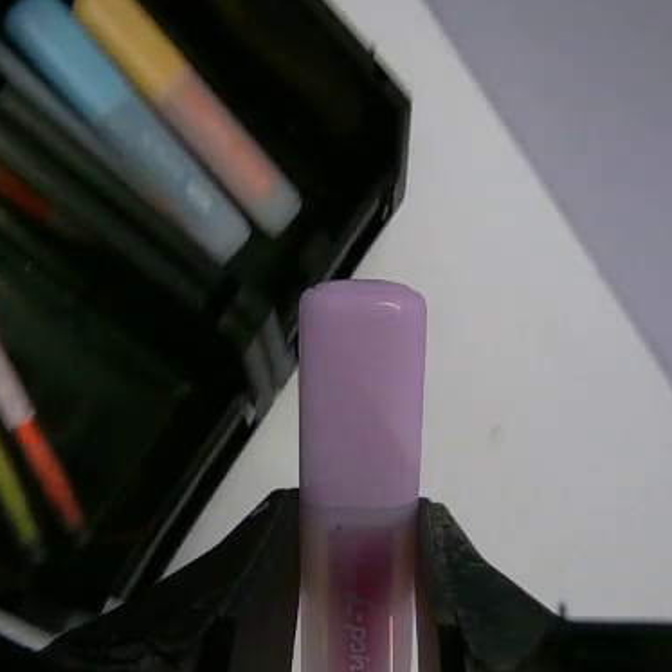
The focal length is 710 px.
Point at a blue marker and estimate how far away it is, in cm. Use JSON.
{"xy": [44, 27], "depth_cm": 26.2}
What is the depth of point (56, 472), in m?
0.280
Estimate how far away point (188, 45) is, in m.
0.310
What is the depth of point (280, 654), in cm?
11.4
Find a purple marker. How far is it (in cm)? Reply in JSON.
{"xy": [363, 328], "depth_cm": 13.4}
